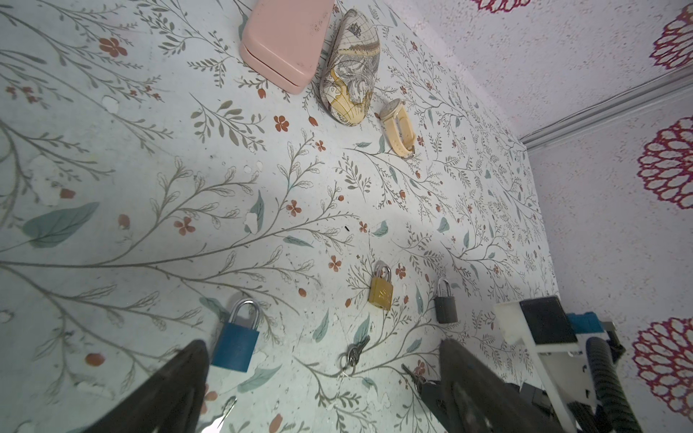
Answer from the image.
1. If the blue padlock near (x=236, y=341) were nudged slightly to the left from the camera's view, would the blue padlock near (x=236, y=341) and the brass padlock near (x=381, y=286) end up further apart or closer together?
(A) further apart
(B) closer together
A
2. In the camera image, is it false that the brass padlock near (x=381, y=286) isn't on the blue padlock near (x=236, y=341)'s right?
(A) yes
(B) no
A
